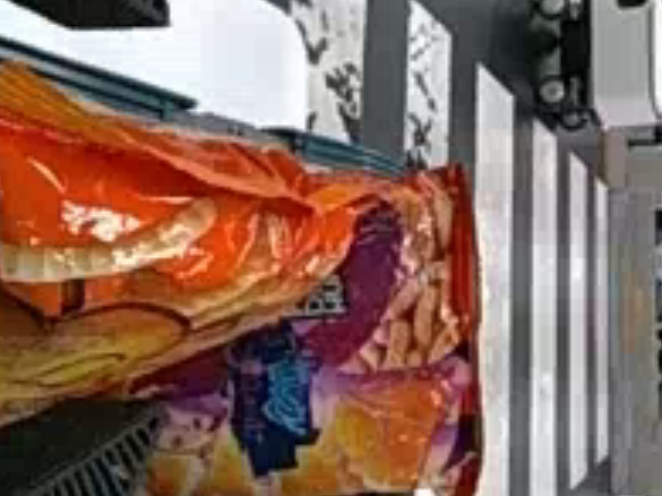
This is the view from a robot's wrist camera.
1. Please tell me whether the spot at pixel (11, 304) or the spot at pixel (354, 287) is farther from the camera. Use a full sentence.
Of the spot at pixel (11, 304) and the spot at pixel (354, 287), the one farther from the camera is the spot at pixel (354, 287).
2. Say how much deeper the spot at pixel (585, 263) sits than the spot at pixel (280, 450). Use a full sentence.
The extra depth of the spot at pixel (585, 263) over the spot at pixel (280, 450) is 190.7 in.
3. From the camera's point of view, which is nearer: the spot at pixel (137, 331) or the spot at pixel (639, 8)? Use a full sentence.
Of the spot at pixel (137, 331) and the spot at pixel (639, 8), nearest the camera position is the spot at pixel (137, 331).
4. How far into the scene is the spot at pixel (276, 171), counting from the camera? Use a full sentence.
The distance between the lens and the spot at pixel (276, 171) is 8.6 in.
